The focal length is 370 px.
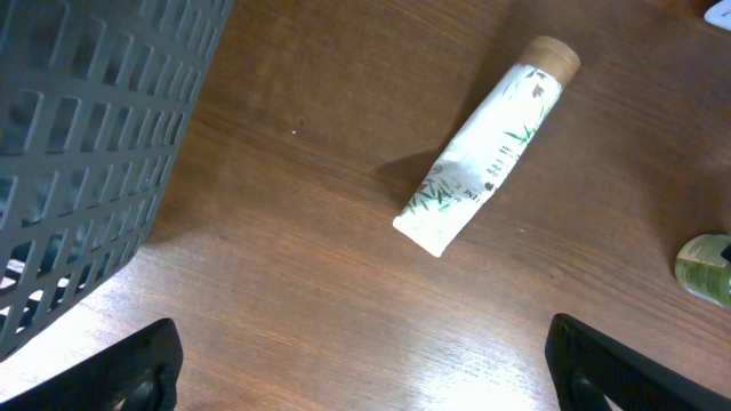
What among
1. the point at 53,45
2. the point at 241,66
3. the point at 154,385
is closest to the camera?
the point at 154,385

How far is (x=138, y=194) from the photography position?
0.951 feet

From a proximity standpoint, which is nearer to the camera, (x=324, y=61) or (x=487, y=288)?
(x=324, y=61)

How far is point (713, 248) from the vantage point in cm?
34.8

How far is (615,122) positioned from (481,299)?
219 mm

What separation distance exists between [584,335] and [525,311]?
1.107 feet

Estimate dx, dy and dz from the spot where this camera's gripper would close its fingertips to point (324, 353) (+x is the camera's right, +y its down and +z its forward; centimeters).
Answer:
(-4.2, 12.0, 29.2)

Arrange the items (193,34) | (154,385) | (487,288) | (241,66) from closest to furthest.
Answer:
(154,385)
(193,34)
(241,66)
(487,288)

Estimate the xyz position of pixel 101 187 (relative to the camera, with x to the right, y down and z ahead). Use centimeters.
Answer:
(-16.3, -1.1, 22.6)

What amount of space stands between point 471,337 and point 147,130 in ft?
1.15

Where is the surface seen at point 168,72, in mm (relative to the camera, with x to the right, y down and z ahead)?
(-137, -93, 256)

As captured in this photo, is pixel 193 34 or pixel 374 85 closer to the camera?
pixel 193 34

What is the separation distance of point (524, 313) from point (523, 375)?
0.07 m

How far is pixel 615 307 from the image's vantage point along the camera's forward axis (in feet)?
1.28

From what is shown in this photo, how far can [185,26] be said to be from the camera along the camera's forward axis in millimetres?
254

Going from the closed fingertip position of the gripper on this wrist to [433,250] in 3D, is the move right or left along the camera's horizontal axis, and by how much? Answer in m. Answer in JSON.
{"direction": "right", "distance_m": 0.066}

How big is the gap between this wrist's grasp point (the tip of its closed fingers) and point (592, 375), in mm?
52

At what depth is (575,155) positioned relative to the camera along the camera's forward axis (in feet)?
1.20

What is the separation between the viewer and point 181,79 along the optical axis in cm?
28.3

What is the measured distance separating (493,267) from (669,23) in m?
0.28

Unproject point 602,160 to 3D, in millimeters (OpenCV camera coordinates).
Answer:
(235, -46, 366)

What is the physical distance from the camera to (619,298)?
389 mm

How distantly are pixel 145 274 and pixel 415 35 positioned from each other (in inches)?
13.79

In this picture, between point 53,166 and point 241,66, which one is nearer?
point 53,166

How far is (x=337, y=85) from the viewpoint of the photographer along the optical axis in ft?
1.14

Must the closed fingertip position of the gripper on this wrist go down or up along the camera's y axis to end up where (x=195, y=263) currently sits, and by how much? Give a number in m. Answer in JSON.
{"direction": "down", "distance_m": 0.023}

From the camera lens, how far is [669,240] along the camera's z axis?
1.248 feet
